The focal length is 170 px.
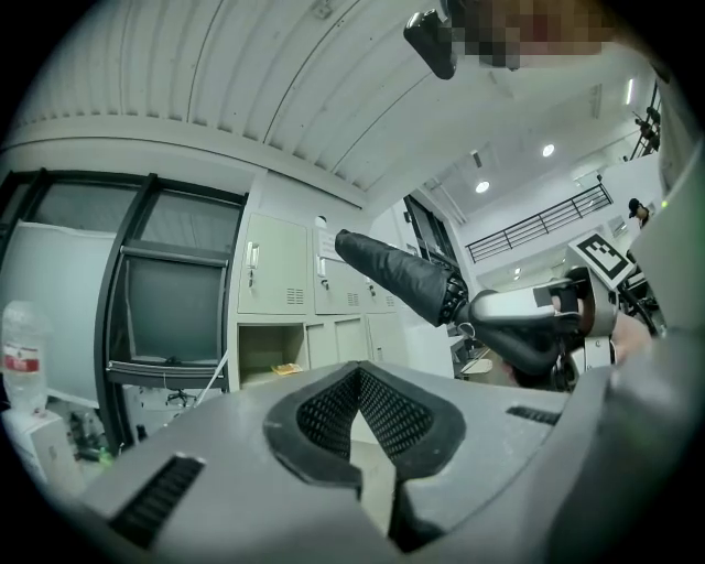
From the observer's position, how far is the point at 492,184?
415.7cm

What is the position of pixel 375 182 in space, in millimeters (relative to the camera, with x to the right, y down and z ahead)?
(256, -1167, 1799)

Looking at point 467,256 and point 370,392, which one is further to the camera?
point 467,256

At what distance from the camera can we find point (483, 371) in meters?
1.115

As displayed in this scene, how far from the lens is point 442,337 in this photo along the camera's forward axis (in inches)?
49.21

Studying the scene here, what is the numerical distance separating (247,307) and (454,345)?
1.950m

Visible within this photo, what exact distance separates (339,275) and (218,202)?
1459 millimetres

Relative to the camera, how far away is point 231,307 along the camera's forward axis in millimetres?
473

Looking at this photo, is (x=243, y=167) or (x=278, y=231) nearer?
(x=278, y=231)

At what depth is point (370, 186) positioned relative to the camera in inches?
72.98

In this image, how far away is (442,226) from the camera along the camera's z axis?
17.882 ft

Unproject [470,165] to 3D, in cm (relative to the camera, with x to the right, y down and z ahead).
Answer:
(337.3, -330.4, 362.6)

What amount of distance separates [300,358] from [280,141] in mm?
1723

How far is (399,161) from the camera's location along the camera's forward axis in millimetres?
1538

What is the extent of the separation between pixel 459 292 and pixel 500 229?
7144 millimetres

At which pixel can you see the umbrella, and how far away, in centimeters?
[402,281], 19.7 centimeters

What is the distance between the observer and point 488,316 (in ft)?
0.418

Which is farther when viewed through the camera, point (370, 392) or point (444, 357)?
point (444, 357)
